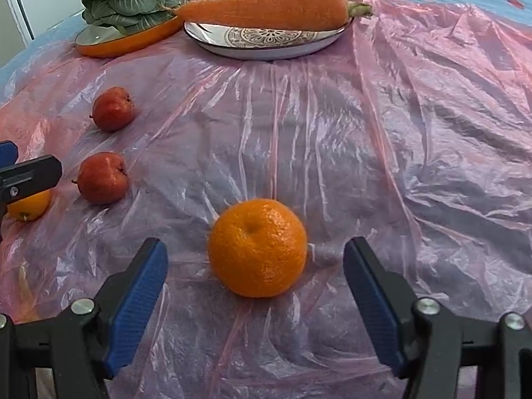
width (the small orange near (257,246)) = 4.4 cm.
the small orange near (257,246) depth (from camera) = 12.8 cm.
